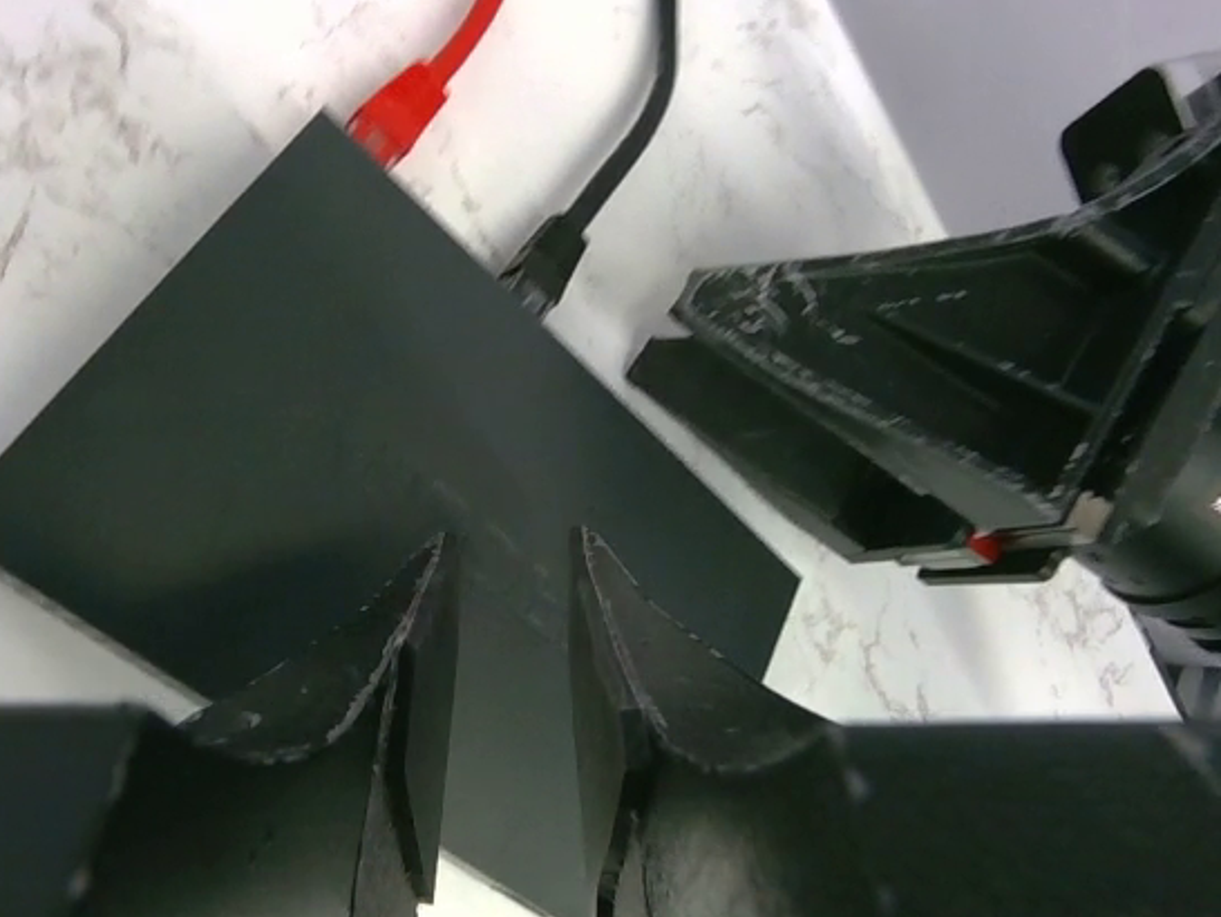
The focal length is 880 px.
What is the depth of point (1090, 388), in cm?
17.3
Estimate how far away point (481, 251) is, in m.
0.21
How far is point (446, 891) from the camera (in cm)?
18.3
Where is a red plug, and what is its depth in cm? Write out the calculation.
Pixel: (399, 112)
Opposite edges: (380, 90), (421, 131)
Apparent span = √((421 − 380)² + (131 − 90)²) = 58 px
Actual span ≈ 1.2 cm
Depth = focal length × actual span ÷ apparent span = 880 × 1.2 ÷ 58 = 18.2 cm
